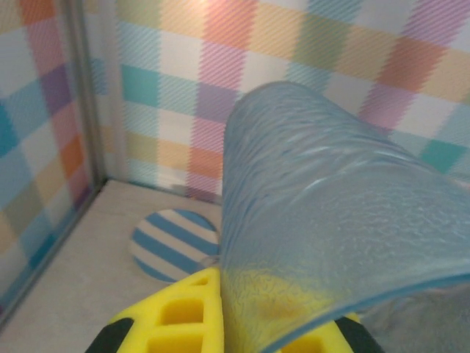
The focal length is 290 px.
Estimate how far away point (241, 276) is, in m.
0.07
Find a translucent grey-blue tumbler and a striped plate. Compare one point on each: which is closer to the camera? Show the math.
Translucent grey-blue tumbler: pixel (340, 226), depth ≈ 6.4 cm
Striped plate: pixel (172, 240), depth ≈ 67.7 cm
Compare the depths: 6.4 < 67.7
Closer to the camera: translucent grey-blue tumbler
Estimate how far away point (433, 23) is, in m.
0.49
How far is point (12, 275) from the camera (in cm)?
58.0
